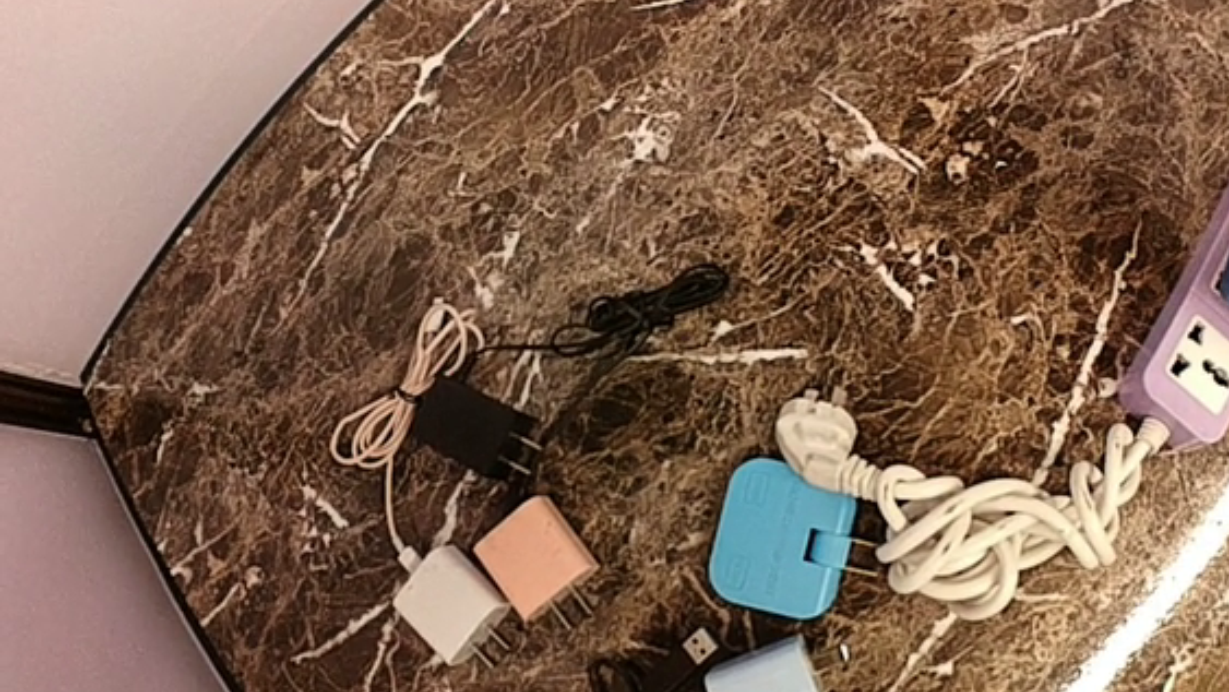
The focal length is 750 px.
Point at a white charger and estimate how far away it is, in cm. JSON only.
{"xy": [448, 601], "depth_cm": 33.6}
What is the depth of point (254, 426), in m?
0.404
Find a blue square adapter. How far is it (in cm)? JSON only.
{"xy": [778, 559], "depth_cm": 31.8}
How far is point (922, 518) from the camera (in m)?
0.284
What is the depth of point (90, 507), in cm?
44.5
